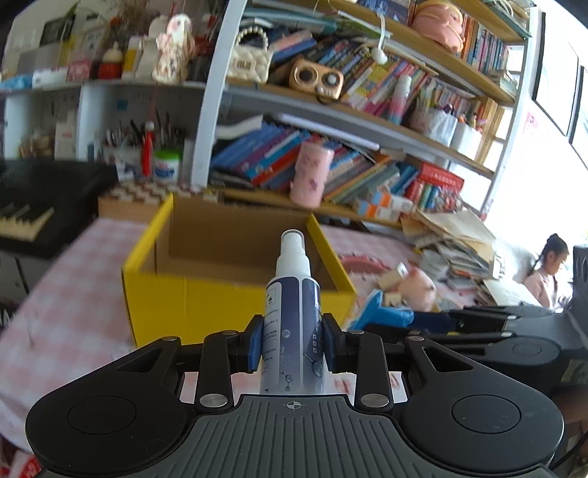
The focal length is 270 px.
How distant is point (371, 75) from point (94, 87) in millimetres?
813

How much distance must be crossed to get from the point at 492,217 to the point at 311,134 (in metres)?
1.15

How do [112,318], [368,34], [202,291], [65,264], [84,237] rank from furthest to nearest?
[368,34]
[84,237]
[65,264]
[112,318]
[202,291]

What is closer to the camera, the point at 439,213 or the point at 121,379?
the point at 121,379

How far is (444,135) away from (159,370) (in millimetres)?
847

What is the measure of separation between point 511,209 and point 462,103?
0.81 m

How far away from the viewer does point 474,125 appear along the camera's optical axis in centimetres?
65.0

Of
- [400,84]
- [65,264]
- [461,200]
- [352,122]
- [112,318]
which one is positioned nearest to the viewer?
[112,318]

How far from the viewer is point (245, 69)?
1.753ft

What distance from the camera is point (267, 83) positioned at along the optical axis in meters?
0.60

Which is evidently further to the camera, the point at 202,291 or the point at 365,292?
the point at 365,292

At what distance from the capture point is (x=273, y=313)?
0.13m

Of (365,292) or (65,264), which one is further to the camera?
(365,292)

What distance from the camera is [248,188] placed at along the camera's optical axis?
2.372ft

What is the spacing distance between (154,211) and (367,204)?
1.879 feet

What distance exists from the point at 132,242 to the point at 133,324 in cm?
25.6

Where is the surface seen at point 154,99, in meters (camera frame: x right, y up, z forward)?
(-0.479, 0.525, 0.739)

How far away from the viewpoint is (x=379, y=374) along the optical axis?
0.230 ft

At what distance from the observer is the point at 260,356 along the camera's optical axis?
0.11 meters

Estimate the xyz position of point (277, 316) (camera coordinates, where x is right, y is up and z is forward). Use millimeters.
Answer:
(-9, -30, 128)

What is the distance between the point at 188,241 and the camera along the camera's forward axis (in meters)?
0.44

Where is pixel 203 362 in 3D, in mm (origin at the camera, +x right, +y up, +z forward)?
(-28, -33, 76)

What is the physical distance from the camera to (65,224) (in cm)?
40.1
